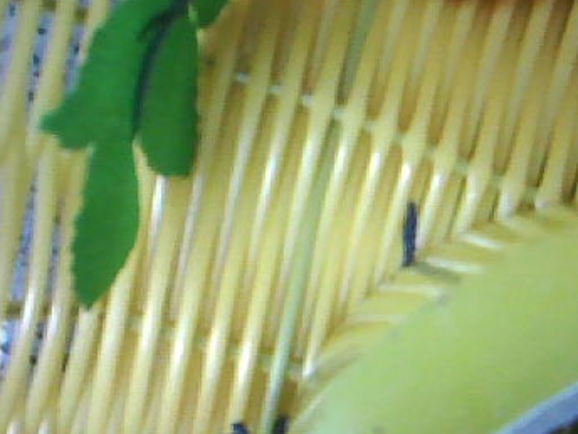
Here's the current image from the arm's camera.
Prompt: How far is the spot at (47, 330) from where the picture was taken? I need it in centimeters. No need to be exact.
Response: 13 centimeters

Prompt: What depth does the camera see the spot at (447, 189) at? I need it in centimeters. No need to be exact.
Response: 13 centimeters

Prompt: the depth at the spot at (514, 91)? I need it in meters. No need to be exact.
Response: 0.13 meters

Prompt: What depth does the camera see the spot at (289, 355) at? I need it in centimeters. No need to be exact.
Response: 13 centimeters

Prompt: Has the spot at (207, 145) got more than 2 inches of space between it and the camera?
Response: Yes

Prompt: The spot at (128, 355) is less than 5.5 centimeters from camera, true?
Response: No

